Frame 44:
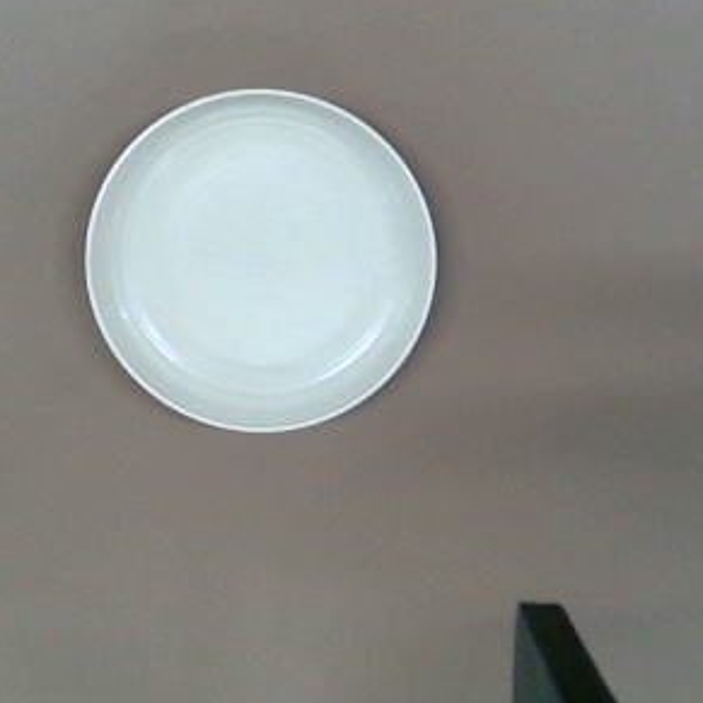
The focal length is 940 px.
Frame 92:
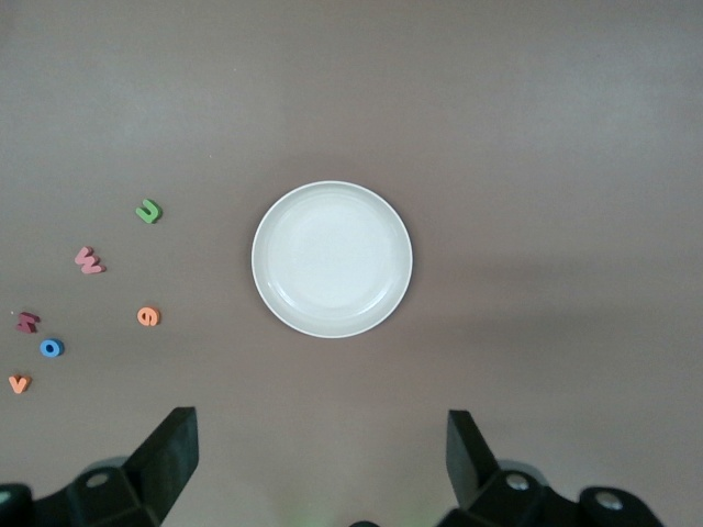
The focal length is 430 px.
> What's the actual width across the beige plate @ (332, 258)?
20.0 centimeters wide.
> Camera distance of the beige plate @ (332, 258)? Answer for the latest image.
The beige plate @ (332, 258) sits about 54.4 centimeters away.
